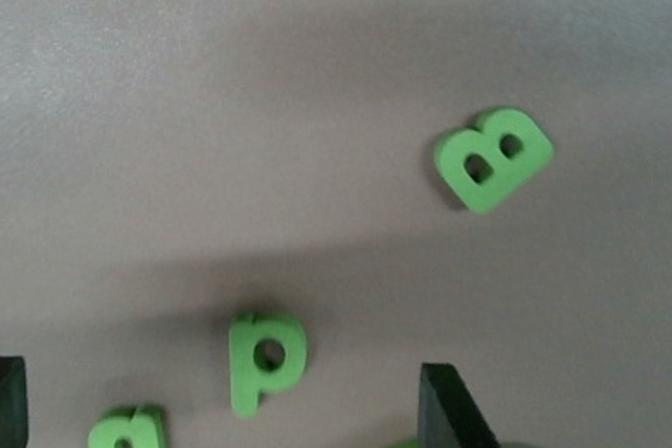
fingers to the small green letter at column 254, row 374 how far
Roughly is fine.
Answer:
Roughly 5 centimeters
